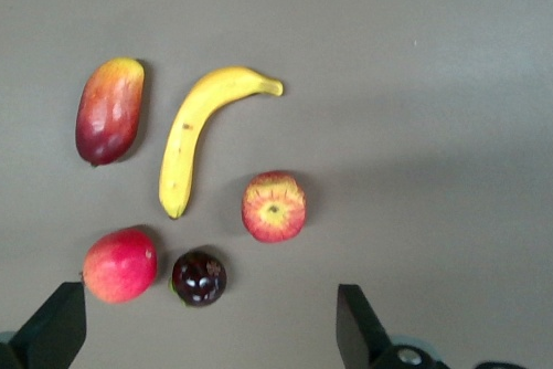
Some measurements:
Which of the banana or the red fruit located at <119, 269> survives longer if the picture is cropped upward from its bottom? the banana
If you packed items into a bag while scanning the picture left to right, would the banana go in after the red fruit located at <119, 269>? yes
